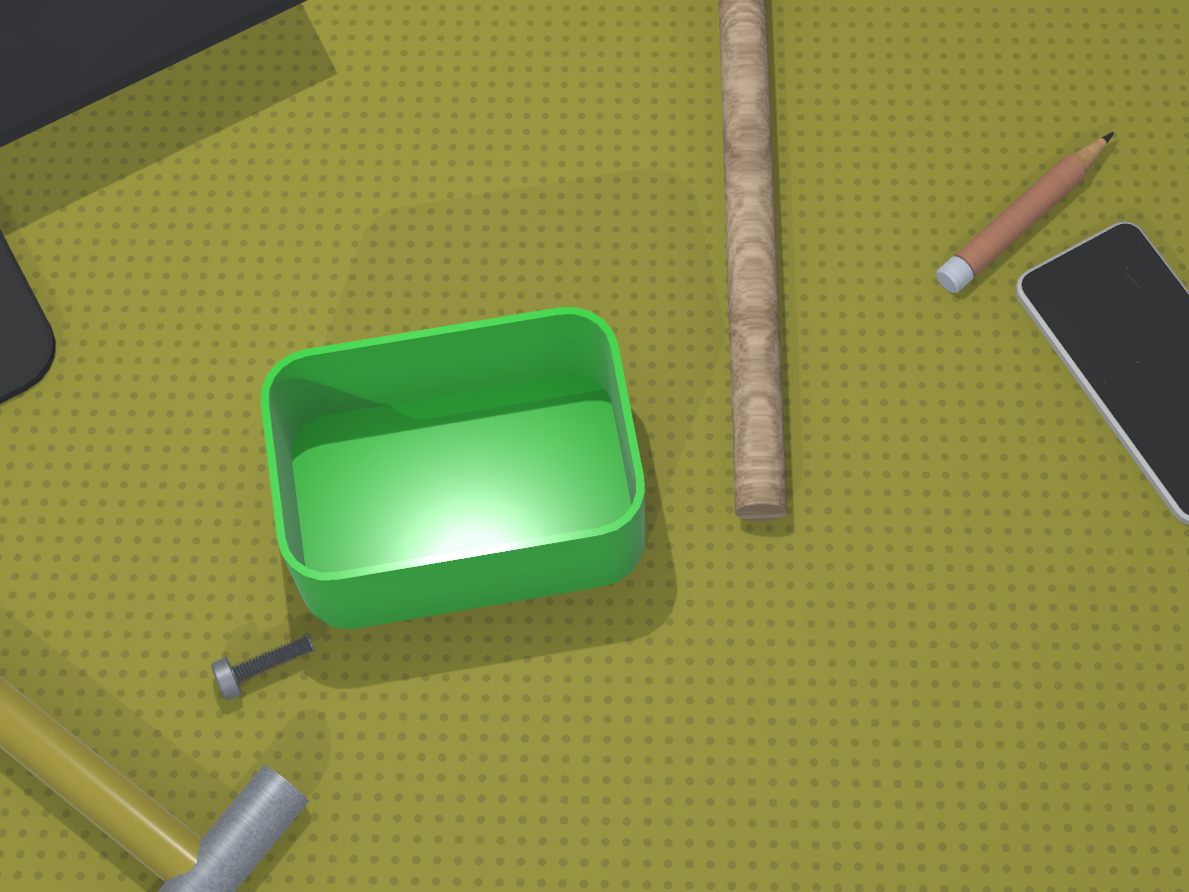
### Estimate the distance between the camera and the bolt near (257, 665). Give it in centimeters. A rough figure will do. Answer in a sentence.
Seen from the camera, the bolt near (257, 665) lies at a depth of 98 cm.

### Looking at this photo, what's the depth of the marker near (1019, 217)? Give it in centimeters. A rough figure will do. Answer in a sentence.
In camera coordinates, the marker near (1019, 217) has a depth of 106 cm.

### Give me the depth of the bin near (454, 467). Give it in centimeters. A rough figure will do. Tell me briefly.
The bin near (454, 467) sits 103 cm from the camera.

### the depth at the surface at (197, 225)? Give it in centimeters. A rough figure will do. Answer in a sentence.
The camera sees the surface at (197, 225) at a depth of 109 cm.

